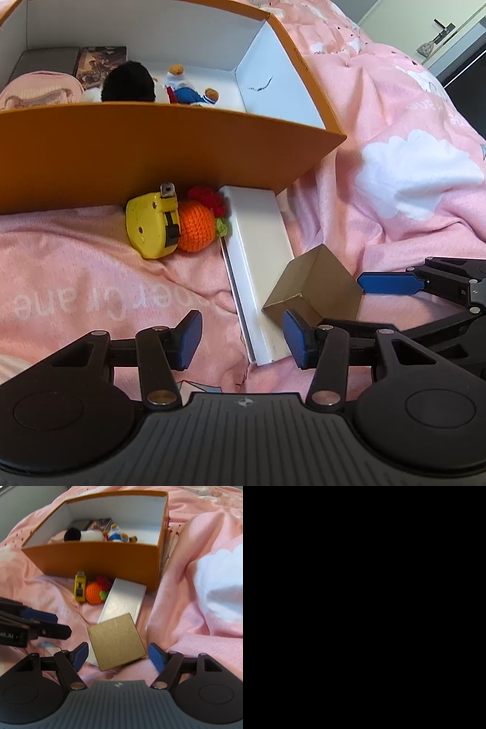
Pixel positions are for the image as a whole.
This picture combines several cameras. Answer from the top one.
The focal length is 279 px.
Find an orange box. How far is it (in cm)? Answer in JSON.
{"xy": [131, 157], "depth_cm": 16.5}
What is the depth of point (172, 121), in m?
0.15
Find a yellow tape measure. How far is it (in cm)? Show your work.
Pixel: (152, 224)
Edges: (149, 192), (156, 259)
Apparent size = sqrt((156 - 149)^2 + (259 - 192)^2) = 67 px
True size: about 5.0 cm
Depth = focal length * true size / apparent size = 279 * 5.0 / 67 = 20.8 cm
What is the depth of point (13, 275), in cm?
14.4
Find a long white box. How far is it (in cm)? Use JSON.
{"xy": [258, 262], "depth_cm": 23.3}
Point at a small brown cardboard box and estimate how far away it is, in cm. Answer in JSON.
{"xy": [315, 287], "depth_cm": 19.3}
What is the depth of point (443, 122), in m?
0.26
